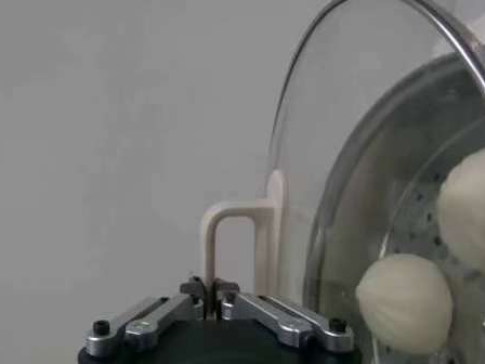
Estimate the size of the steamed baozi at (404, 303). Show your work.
Real span ≈ 7.2 cm
Opposite edges: (404, 255), (404, 351)
Span in pixels = 351 - 255 = 96 px
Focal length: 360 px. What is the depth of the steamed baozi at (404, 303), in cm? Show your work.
Distance from the camera = focal length · real span / span in pixels = 360 · 7.2 / 96 = 27.0 cm
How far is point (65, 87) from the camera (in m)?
0.49
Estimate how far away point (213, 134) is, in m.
0.51
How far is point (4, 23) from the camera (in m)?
0.48
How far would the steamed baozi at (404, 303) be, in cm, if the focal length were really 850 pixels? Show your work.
Distance from the camera = focal length · real span / span in pixels = 850 · 7.2 / 96 = 63.8 cm
